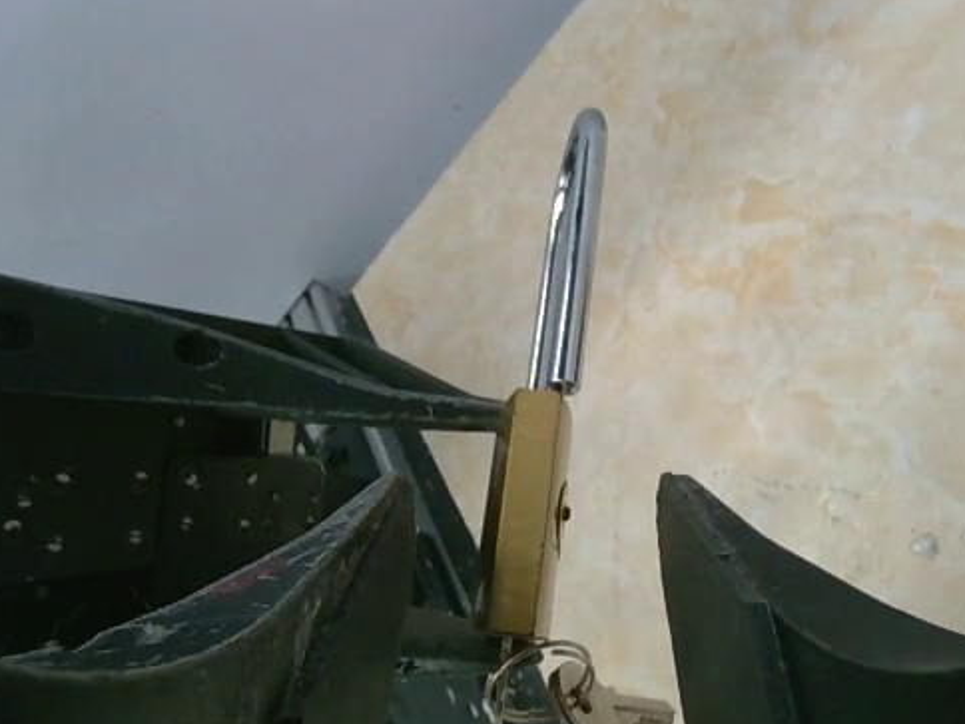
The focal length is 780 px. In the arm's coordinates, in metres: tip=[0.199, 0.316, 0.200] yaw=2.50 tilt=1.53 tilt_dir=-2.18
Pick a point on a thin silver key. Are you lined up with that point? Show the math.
Thin silver key: at (597, 717)
Spot straight below the gripper: (540, 491)
Error right in the image ≈ -0.017 m, ignoring height (the point only appears right of the landing spot because of the viewpoint)
Error up in the image ≈ -0.031 m
Image right, in the arm's axes = (cos(yaw), sin(yaw)) = (cos(2.50), sin(2.50)) = (-0.801, 0.598)
Image up, in the arm's axes = (-sin(yaw), cos(yaw)) = (-0.598, -0.801)
Move = error right × image right + error up × image up = -0.017 × (-0.801, 0.598) + (-0.031) × (-0.598, -0.801) = (0.032, 0.015) m
Goal = tip + move = (0.199, 0.316) + (0.032, 0.015) = (0.231, 0.331) m
Length of the move = √(0.032² + 0.015²) = 0.035 m
Lined up (within 0.02 m)? 0.035 ≥ 0.02, so no
